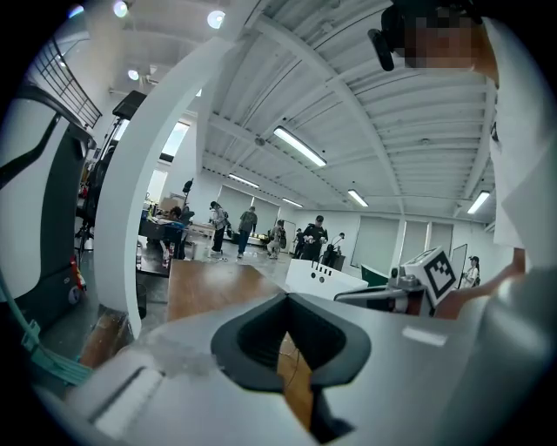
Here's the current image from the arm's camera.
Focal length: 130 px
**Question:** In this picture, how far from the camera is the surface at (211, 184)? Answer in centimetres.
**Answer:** 488.1 cm

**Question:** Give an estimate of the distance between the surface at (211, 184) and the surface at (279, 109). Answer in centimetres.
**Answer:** 430.7 cm

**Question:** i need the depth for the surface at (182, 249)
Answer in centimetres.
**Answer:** 190.3 cm

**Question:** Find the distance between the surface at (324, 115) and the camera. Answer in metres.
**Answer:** 1.583 m

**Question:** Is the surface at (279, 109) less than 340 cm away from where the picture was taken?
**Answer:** Yes

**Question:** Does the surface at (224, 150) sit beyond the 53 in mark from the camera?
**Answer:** Yes

